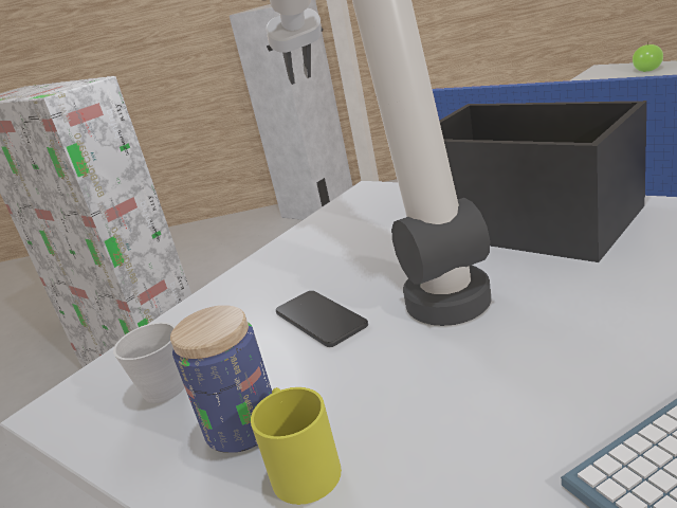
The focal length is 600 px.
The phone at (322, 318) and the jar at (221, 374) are 10.5 inches apart.
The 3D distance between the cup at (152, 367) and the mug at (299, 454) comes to 10.5 inches.
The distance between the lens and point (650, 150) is 47.3 inches.
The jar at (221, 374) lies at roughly 23.5 inches from the camera.
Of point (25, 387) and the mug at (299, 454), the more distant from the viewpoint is point (25, 387).
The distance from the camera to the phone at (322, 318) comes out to 33.3 inches.
